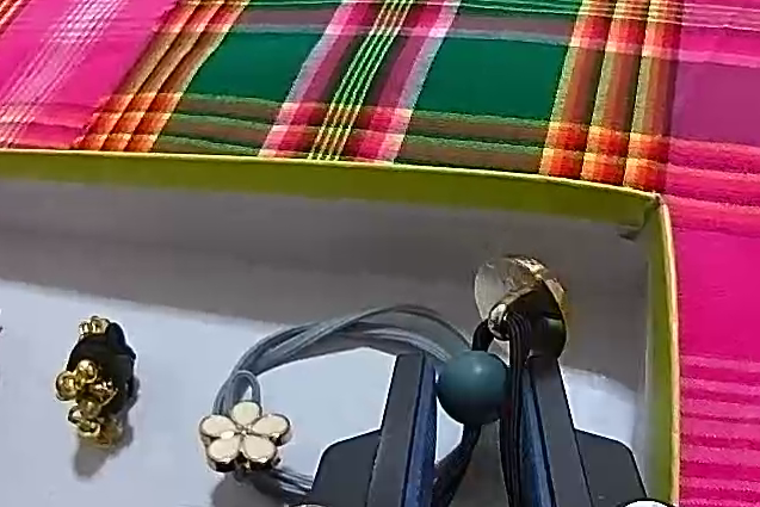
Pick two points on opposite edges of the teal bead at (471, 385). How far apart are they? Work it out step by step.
Actual size ~ 1.3 cm
Opposite edges: (467, 425), (476, 351)
Size in pixels = sqrt((476 - 467)**2 + (425 - 351)**2) = 75 px
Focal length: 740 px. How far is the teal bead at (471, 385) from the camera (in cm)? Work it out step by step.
Depth = focal length * actual size / size in pixels = 740 * 1.3 / 75 = 12.8 cm
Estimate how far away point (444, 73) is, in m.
0.205
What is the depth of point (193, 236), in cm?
16.3
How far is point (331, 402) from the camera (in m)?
0.144
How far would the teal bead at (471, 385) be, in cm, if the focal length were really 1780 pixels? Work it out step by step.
Depth = focal length * actual size / size in pixels = 1780 * 1.3 / 75 = 30.9 cm
